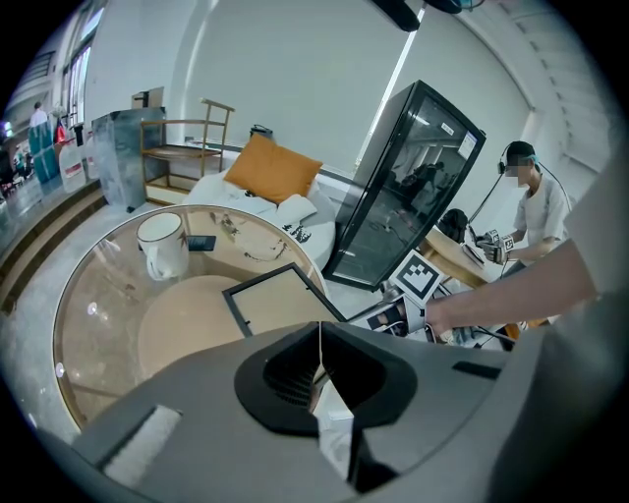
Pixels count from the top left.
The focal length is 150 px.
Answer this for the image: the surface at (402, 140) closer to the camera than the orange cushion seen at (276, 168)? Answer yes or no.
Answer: Yes
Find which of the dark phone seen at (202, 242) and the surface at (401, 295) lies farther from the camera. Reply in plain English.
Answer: The dark phone seen at (202, 242), it's more distant.
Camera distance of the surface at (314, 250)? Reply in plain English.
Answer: It's roughly 0.726 m from the lens.
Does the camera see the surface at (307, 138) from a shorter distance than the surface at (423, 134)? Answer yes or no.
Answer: No
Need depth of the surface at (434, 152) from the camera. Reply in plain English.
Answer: Somewhere near 0.417 m.
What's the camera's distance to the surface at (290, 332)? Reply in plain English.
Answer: The surface at (290, 332) sits about 0.090 m away.
